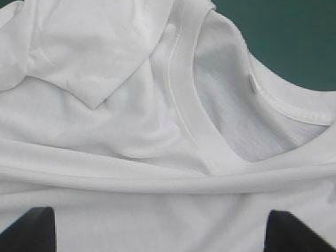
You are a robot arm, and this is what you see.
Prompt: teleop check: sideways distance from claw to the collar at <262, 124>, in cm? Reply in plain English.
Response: About 8.1 cm right, I think.

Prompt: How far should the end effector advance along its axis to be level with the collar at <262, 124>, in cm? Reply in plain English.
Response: Around 21.5 cm forward.

